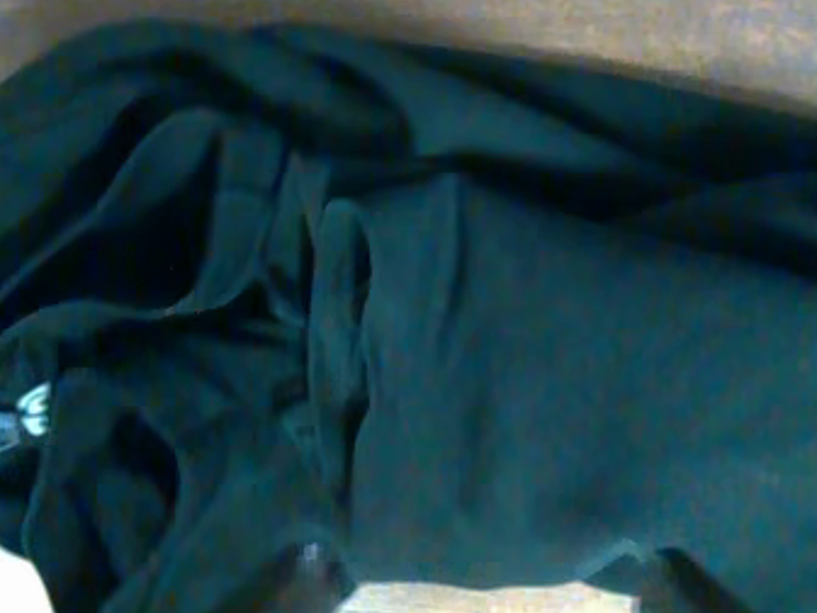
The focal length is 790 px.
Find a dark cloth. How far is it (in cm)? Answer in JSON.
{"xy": [482, 319], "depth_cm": 23.7}
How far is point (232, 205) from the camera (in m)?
0.251
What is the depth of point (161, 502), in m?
0.265
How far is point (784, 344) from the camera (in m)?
0.212
